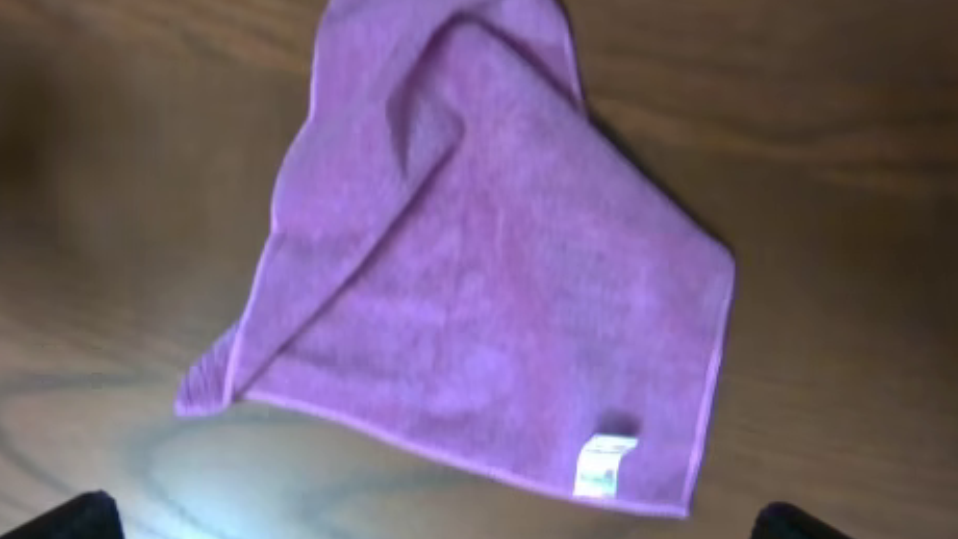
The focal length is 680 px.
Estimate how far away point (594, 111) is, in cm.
35.7
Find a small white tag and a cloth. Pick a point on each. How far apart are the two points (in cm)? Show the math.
Small white tag: at (609, 446), depth: about 32.5 cm
Cloth: at (484, 317), depth: about 34.3 cm
Offset across the image: about 8.5 cm
Depth offset = 34.3 - 32.5 = 1.8 cm
Distance = sqrt(offset across the image^2 + depth offset^2) = sqrt(8.5^2 + 1.8^2) = 8.7 cm
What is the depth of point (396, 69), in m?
0.316
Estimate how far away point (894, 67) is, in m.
0.346
